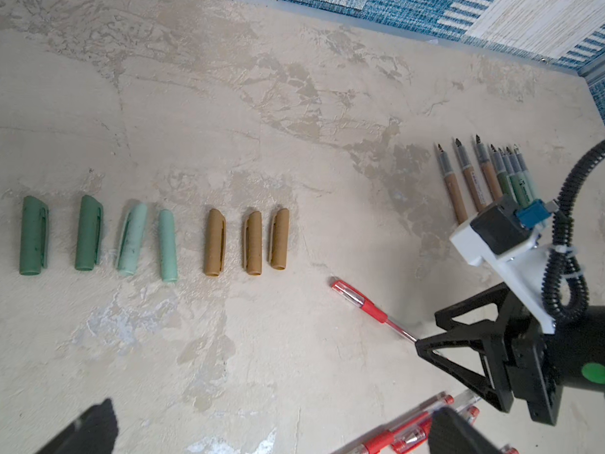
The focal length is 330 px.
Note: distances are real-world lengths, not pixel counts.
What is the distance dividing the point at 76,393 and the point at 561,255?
0.35 m

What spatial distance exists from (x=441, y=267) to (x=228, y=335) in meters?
0.27

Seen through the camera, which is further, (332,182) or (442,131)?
(442,131)

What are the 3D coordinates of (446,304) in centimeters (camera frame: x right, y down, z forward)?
(16.4, 8.5, 39.7)

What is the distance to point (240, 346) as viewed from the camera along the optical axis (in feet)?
0.93

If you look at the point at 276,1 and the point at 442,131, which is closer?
the point at 276,1

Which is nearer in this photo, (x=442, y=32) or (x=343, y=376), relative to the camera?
(x=343, y=376)

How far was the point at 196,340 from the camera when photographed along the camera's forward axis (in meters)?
0.27

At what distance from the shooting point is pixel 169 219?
27.6 centimetres

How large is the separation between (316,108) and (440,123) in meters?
0.20

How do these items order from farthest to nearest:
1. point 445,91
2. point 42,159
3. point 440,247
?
point 445,91, point 440,247, point 42,159

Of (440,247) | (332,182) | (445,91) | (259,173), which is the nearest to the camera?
(259,173)

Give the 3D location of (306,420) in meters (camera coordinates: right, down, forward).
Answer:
(0.002, 0.161, 0.289)

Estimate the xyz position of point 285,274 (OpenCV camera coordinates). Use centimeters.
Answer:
(-1.9, 4.4, 32.3)

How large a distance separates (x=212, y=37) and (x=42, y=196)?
243 mm

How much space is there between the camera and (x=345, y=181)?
390 millimetres

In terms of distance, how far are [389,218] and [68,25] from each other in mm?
386

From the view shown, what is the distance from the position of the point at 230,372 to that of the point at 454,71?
21.02 inches

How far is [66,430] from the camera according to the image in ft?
0.24

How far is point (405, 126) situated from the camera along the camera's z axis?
1.519 feet

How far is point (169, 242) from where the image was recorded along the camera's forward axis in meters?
0.27

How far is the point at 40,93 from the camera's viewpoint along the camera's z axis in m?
0.28

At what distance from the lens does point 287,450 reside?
27.4 cm
